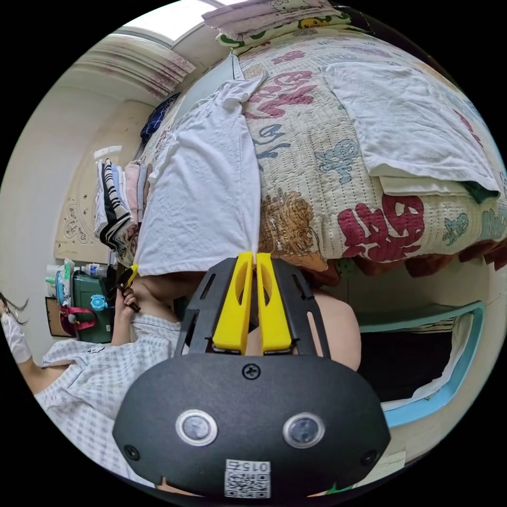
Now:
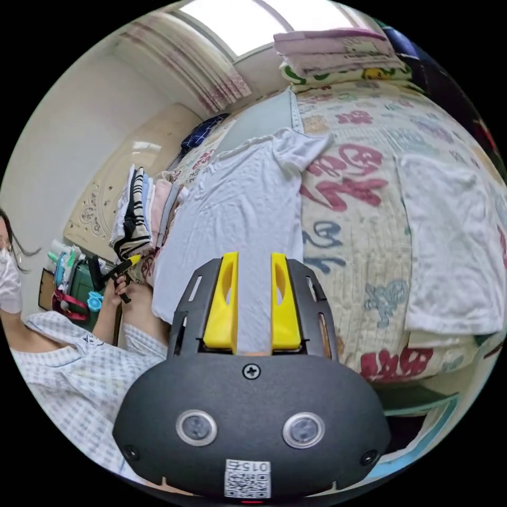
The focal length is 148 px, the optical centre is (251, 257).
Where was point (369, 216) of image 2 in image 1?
[305, 110]
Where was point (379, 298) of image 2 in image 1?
[331, 159]
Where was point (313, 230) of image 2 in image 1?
[259, 135]
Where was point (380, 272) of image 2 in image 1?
[324, 139]
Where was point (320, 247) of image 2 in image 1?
[266, 143]
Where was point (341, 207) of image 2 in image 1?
[281, 114]
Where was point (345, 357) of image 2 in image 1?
[318, 221]
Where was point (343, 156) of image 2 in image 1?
[278, 82]
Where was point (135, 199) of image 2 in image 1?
[109, 186]
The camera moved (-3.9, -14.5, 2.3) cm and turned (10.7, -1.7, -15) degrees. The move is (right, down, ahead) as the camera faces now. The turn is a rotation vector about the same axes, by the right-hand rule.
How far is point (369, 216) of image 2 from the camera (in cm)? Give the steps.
Match in image 1: (305, 110)
Lens distortion: too large to triangulate
Depth by eye: about 22.9 cm
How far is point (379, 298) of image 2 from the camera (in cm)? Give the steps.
Match in image 1: (331, 159)
Lens distortion: too large to triangulate
Depth by eye: about 17.9 cm
